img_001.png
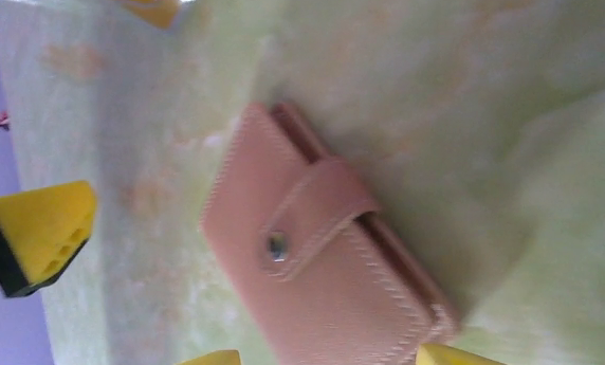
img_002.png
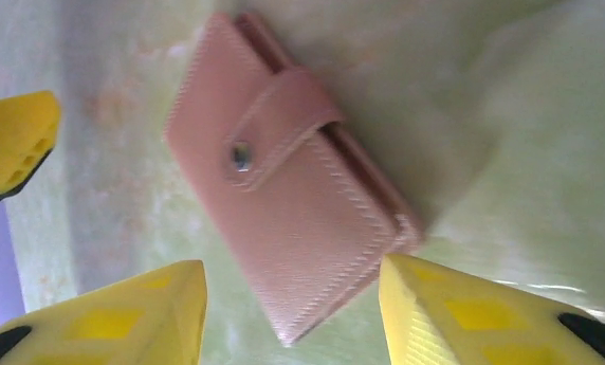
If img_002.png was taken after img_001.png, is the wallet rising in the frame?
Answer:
Yes
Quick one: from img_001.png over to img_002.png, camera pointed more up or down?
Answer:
Down
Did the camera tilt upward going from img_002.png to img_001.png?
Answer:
Yes
